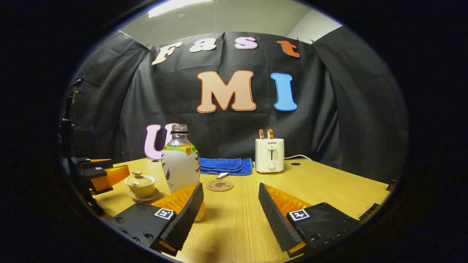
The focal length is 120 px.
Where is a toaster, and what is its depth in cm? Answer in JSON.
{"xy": [270, 154], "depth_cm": 46.5}
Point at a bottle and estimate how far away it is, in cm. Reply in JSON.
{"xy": [180, 160], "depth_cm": 14.3}
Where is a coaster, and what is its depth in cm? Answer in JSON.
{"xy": [219, 185], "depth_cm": 37.0}
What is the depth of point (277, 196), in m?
0.10
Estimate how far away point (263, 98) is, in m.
0.69
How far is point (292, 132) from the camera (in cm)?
67.2
